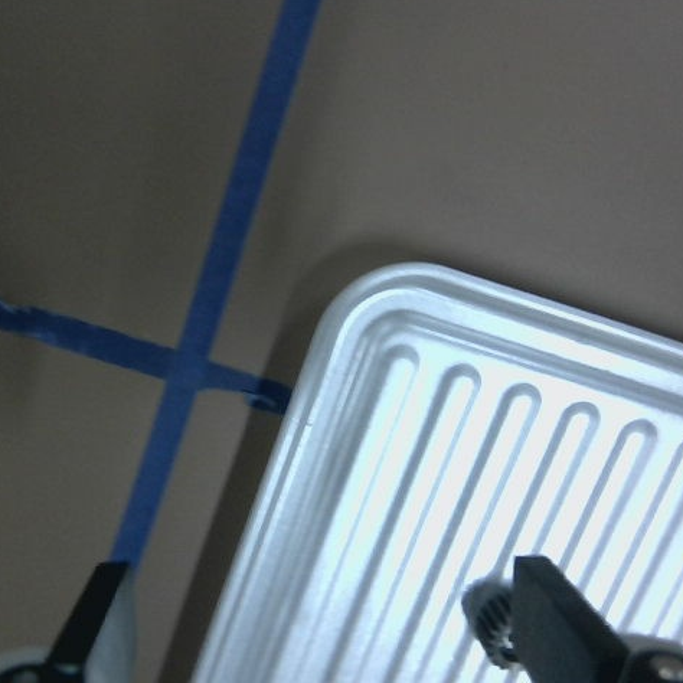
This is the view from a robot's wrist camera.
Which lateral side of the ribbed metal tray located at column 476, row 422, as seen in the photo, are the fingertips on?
left
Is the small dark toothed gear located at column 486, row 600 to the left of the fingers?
no
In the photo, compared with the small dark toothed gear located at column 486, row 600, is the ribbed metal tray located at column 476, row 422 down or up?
up
